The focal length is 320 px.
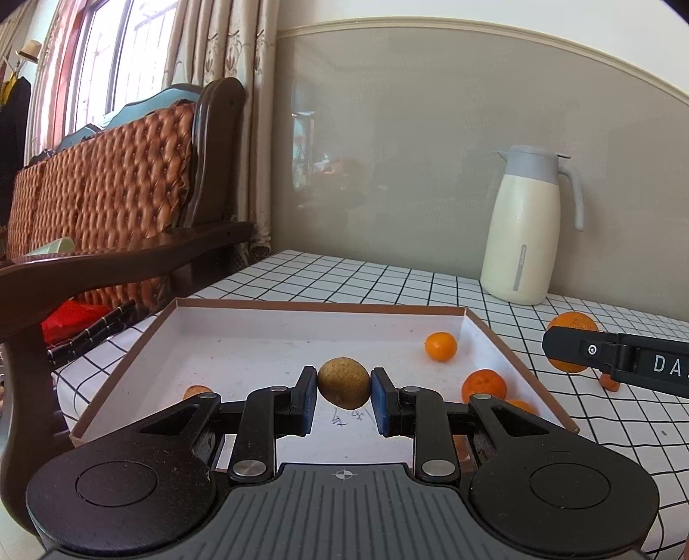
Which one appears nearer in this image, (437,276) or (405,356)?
(405,356)

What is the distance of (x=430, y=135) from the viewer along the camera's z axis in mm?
581

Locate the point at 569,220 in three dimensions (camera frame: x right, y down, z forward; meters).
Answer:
(0.465, -0.160, 0.534)

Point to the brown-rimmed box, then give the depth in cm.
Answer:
(318, 307), 34.0 cm

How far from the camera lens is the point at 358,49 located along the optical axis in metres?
0.55

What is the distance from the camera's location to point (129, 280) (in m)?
0.39

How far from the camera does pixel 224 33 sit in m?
0.55

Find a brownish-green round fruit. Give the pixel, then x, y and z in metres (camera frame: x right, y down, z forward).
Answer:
(344, 381), at (0.000, 0.036, 0.137)

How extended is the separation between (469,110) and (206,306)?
595 millimetres

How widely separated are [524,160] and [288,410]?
528 millimetres

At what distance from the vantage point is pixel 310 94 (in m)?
0.62

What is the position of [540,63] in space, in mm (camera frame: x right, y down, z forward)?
(406, -487, 441)

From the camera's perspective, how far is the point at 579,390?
0.904 ft

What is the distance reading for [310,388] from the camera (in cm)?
12.0

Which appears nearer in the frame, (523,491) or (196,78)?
(523,491)

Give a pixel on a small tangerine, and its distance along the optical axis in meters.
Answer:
(441, 345), 0.319 meters

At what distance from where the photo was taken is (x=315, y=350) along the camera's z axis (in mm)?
332

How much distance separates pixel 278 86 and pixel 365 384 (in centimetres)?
75.3

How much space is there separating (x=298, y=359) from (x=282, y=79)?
0.66 metres

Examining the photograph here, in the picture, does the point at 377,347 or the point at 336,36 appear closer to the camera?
the point at 377,347
